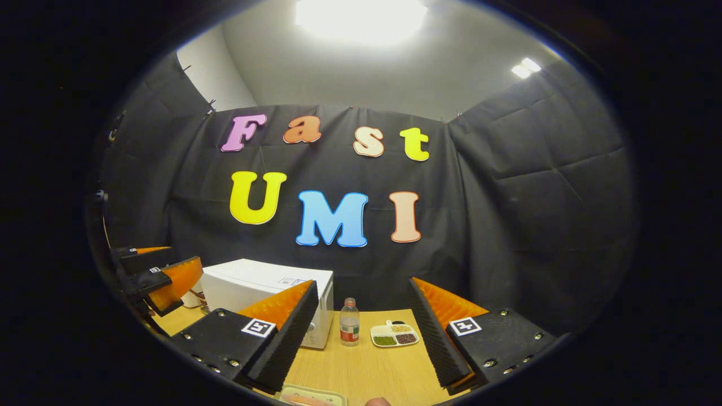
[INFO] point (x=406, y=141) depth from viewpoint: 103.0 centimetres
[INFO] point (x=491, y=202) range from camera: 69.6 centimetres
[INFO] sensor-to-point (x=368, y=166) distance: 97.5 centimetres
[INFO] point (x=483, y=151) range from camera: 73.2 centimetres
